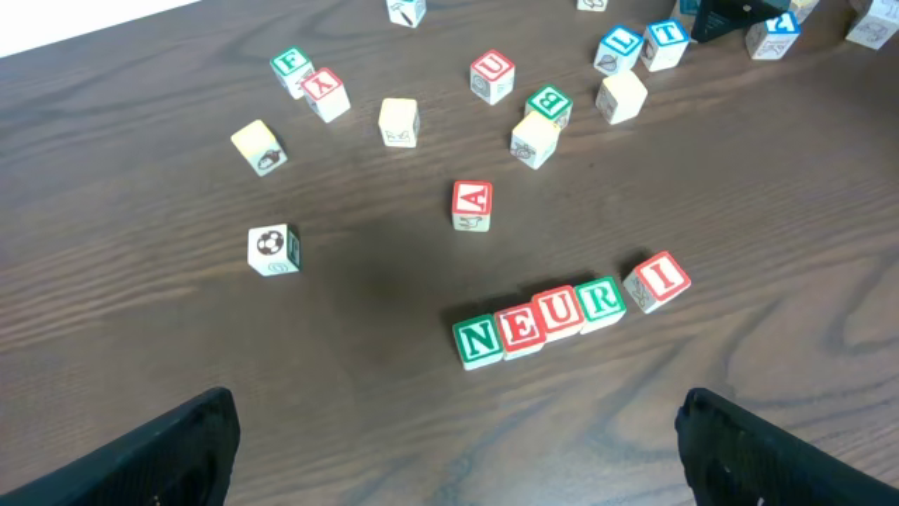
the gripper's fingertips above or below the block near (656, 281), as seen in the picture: below
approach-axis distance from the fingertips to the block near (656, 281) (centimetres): 21.2
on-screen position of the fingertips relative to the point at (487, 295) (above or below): below
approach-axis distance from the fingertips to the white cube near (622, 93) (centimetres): 34.1
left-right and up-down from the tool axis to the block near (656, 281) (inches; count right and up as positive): (+5.7, -3.5)
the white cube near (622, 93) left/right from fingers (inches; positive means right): +5.8
